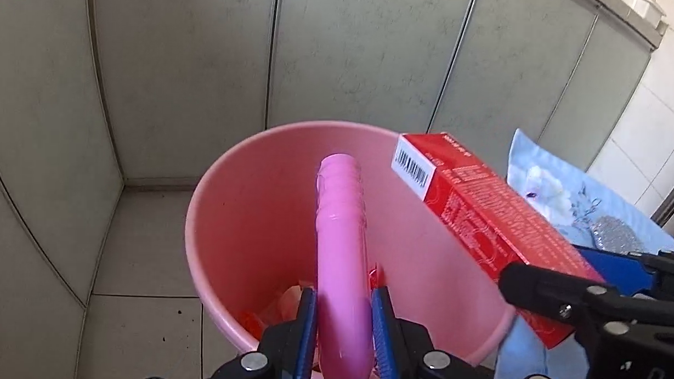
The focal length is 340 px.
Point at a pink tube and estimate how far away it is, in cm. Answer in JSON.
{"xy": [341, 223], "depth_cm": 14.4}
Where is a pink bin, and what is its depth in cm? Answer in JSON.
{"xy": [249, 230], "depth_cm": 26.7}
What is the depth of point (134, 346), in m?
0.531
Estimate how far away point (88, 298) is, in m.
0.528
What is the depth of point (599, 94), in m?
0.805
